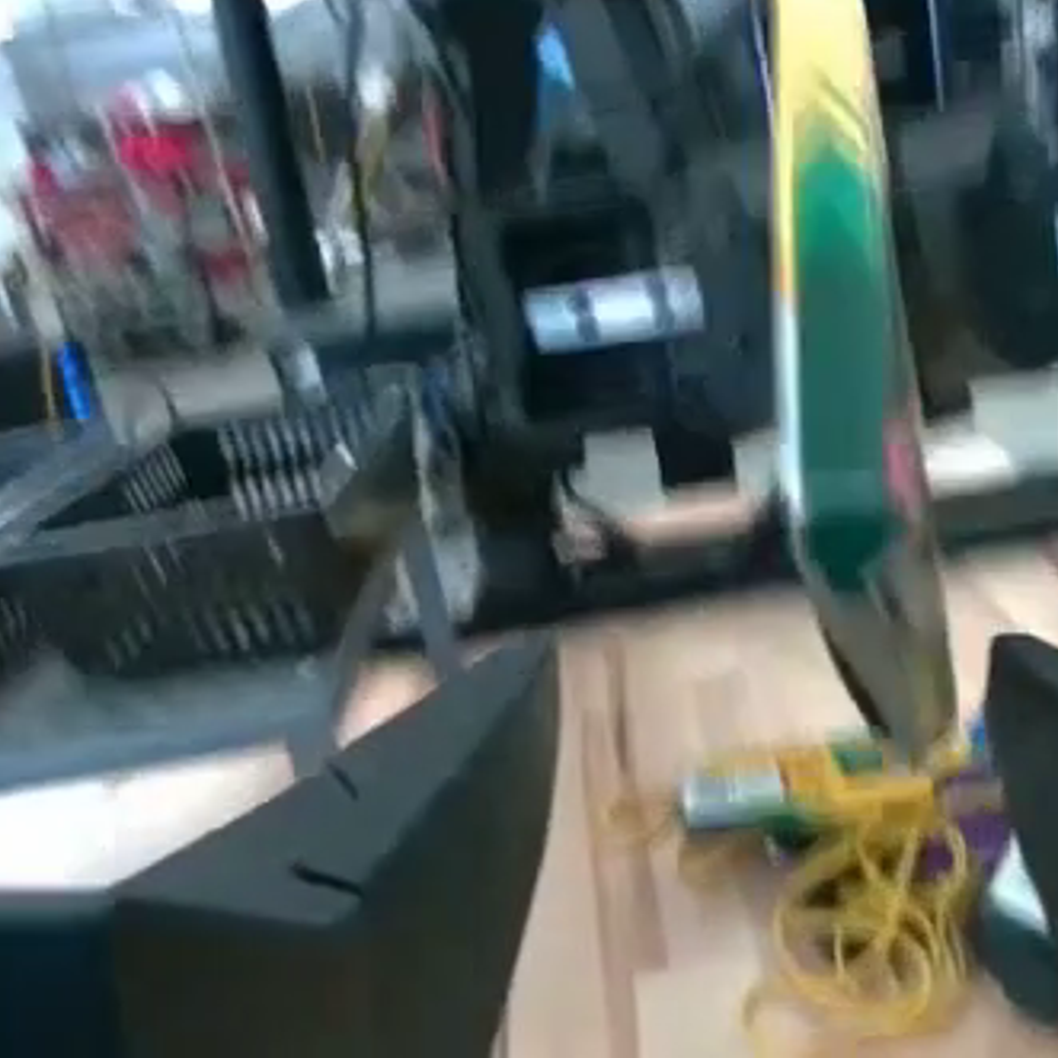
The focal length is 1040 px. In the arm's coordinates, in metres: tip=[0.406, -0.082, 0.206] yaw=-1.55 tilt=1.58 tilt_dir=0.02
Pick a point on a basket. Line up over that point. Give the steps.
Basket: pixel (206, 564)
Where the gripper would land: below the image
Error right in the image: about -0.159 m
Error up in the image: about 0.181 m
Image right, in the arm's axes = (cos(yaw), sin(yaw)) = (cos(-1.55), sin(-1.55)) = (0.021, -1.000)
Image up, in the arm's axes = (-sin(yaw), cos(yaw)) = (1.000, 0.021)
Move = error right * image right + error up * image up = -0.159 * (0.021, -1.000) + 0.181 * (1.000, 0.021) = (0.178, 0.163) m
Goal = tip + move = (0.406, -0.082) + (0.178, 0.163) = (0.584, 0.081) m
Distance to move = sqrt(0.178^2 + 0.163^2) = 0.241 m
Lined up before moving (within 0.02 m)? 0.241 >= 0.02, so no
